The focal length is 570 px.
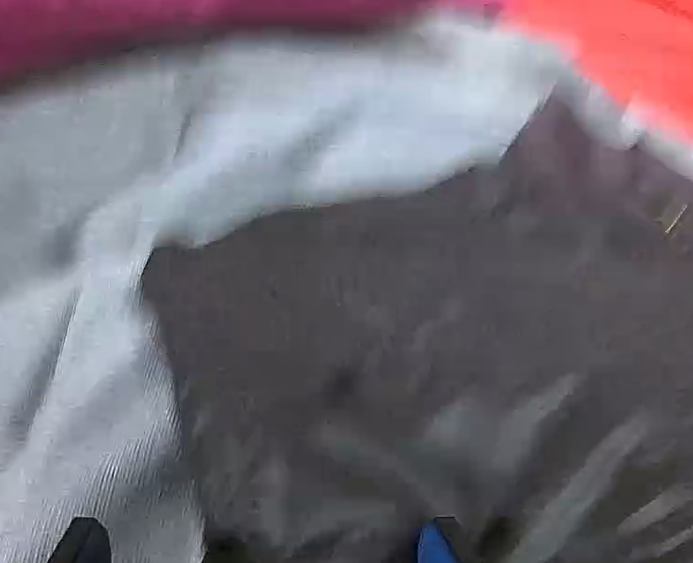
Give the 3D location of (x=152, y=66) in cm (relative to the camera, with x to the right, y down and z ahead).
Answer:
(-9.5, -11.5, 26.8)

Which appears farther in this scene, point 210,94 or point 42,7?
point 210,94

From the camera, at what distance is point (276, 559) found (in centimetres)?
11.3

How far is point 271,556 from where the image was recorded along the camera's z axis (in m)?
0.114

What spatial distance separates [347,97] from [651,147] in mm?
200

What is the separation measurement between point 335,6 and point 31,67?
0.162 metres

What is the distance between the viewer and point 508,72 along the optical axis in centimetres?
33.3

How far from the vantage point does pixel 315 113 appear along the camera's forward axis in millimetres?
277

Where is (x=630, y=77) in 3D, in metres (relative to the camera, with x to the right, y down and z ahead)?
(0.285, -0.211, 0.489)

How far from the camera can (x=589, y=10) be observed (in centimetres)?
50.0

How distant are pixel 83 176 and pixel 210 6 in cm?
10.6

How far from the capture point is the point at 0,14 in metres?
0.194

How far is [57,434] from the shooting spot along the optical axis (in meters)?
0.144

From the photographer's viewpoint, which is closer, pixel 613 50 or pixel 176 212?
pixel 176 212

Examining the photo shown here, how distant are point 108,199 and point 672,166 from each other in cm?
31.8

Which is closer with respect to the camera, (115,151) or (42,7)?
(42,7)

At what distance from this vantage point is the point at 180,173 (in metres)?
0.253

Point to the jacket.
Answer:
[539, 345]
